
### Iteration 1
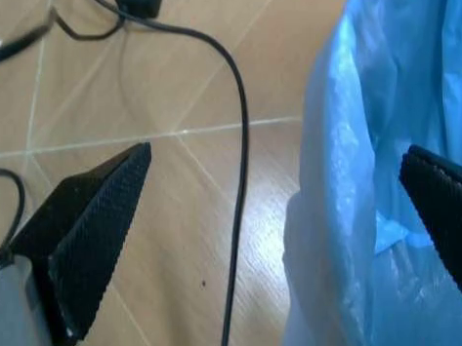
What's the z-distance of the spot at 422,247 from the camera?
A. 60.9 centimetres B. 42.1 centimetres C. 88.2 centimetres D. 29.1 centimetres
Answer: D
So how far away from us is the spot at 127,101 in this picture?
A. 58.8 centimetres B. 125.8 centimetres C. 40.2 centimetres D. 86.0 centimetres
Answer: C
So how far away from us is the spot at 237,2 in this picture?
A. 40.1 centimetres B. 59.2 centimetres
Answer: A

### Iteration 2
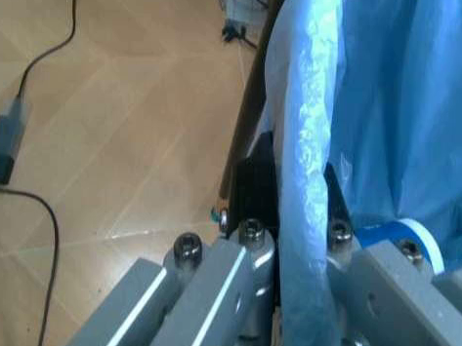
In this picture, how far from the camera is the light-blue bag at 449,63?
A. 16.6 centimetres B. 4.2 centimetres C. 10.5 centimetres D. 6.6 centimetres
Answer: A
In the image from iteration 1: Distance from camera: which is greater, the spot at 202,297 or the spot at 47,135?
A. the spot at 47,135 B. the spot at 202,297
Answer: A
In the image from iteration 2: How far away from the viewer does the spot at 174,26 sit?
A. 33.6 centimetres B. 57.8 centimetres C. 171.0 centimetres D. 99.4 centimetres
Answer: D
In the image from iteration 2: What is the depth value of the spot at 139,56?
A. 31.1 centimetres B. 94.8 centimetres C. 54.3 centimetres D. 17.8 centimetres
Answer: B
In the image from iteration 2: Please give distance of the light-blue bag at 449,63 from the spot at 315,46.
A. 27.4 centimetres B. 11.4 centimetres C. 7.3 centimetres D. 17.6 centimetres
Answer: B
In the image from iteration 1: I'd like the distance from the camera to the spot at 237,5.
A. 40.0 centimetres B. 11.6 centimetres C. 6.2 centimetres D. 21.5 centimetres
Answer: A
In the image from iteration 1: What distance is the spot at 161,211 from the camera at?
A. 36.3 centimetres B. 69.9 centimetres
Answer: A
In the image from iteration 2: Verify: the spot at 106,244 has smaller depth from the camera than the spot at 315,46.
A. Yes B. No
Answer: B
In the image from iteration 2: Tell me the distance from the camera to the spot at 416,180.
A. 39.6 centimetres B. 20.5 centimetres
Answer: B
